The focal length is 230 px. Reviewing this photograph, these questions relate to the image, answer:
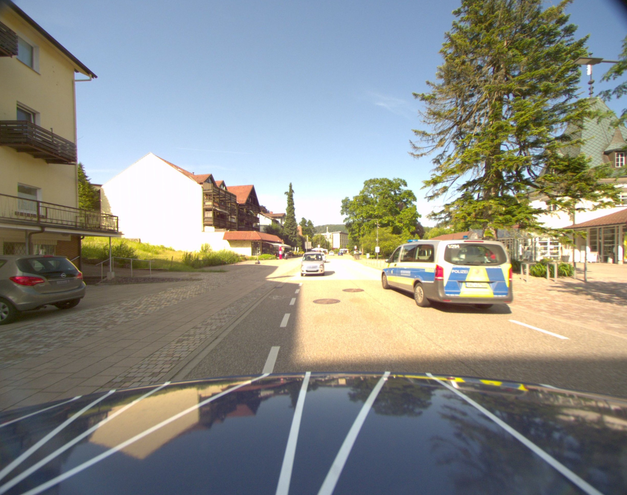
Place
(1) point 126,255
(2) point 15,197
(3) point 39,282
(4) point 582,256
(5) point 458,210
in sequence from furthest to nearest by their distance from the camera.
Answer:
1. (4) point 582,256
2. (1) point 126,255
3. (5) point 458,210
4. (2) point 15,197
5. (3) point 39,282

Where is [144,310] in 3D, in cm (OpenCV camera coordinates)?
(-504, 189, 680)

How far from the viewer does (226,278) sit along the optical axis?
14.6 m

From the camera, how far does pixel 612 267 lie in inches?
673

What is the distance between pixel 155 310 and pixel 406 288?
771 cm

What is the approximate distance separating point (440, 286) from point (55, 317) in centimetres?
1009

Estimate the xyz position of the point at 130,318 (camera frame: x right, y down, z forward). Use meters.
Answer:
(-4.86, 1.89, 6.04)

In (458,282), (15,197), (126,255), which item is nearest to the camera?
(458,282)

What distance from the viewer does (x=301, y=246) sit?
71131 millimetres

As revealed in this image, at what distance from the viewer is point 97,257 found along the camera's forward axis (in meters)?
17.9

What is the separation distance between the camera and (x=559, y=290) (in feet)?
31.3

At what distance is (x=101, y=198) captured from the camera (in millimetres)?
47071

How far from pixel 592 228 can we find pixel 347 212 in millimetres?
60603

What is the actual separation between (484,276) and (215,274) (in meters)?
16.0

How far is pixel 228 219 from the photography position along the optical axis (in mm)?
48400

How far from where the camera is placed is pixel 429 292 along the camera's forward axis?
19.7 feet

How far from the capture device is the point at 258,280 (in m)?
14.0

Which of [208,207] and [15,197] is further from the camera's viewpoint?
[208,207]

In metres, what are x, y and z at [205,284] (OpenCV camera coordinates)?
(-5.71, 1.98, 12.15)

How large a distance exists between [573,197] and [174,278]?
74.1 feet

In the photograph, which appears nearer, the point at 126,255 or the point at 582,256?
the point at 126,255

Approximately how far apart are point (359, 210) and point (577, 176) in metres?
48.2

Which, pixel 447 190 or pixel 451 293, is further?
pixel 447 190
